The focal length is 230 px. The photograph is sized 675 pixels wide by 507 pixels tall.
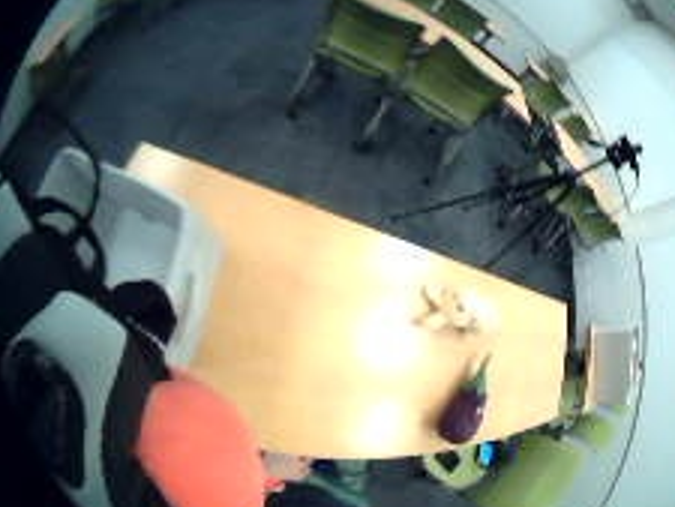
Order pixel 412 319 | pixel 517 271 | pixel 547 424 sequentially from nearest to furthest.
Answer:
pixel 412 319 < pixel 547 424 < pixel 517 271

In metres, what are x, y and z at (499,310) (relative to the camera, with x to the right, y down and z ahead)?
(0.425, 0.150, 0.489)

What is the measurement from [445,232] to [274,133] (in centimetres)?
123.3

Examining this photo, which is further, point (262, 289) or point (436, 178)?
point (436, 178)

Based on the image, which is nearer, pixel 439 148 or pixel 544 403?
pixel 544 403

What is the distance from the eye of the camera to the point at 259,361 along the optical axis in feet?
1.14

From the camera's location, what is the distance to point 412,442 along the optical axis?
35.8 centimetres

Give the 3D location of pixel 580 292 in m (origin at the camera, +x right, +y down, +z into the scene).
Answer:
(2.657, 0.393, 1.558)

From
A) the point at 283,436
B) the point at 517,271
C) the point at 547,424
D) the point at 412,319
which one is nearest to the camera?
the point at 283,436

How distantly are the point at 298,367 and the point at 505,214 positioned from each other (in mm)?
2011

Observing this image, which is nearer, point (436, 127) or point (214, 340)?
point (214, 340)

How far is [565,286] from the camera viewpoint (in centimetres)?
162.4

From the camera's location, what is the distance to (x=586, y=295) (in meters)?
1.47

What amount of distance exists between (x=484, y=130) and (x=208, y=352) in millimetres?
2714

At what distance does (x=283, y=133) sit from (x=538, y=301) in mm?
1492

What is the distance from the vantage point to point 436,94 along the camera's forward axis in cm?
90.3

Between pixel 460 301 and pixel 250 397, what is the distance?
0.43 meters

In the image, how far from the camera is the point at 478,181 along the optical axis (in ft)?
5.30

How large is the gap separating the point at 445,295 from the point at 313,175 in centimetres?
103.3

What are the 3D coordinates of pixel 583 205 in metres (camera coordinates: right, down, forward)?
(1.617, -0.380, 0.936)

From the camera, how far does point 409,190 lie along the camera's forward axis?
139.5cm

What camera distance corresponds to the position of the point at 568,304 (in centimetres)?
161.2

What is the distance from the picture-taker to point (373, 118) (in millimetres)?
1184
